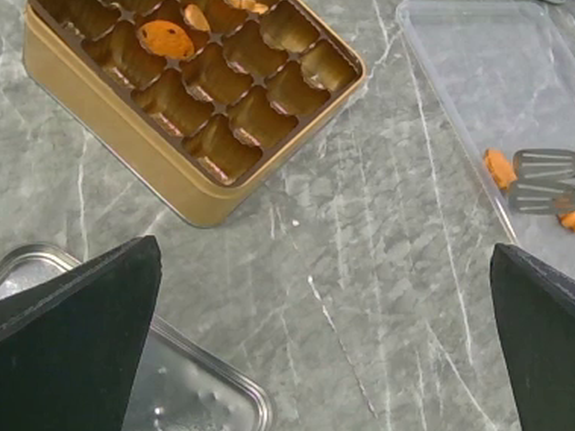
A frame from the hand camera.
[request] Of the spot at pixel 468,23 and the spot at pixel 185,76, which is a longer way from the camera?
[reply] spot at pixel 468,23
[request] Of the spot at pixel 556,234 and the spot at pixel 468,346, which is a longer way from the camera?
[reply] spot at pixel 556,234
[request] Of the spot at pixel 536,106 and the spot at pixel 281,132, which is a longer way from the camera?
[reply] spot at pixel 536,106
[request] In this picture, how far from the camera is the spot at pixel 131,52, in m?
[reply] 0.410
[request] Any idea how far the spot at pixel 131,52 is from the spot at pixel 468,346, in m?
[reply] 0.330
